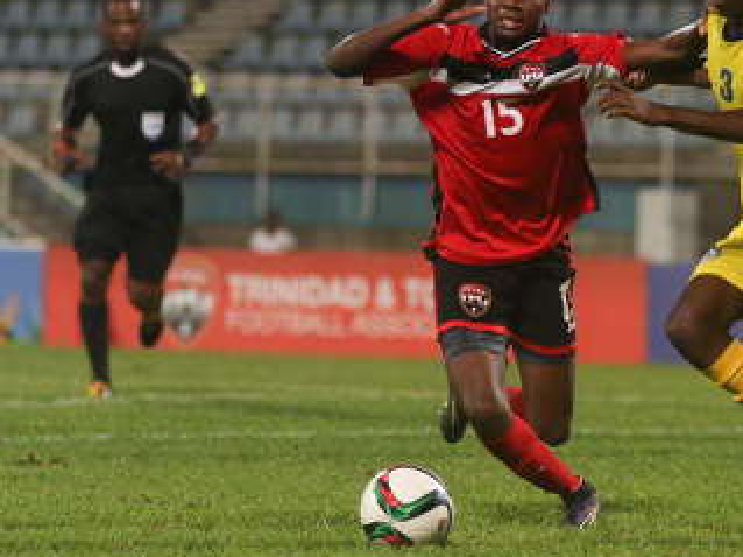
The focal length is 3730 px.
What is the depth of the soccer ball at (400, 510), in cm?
1214.1
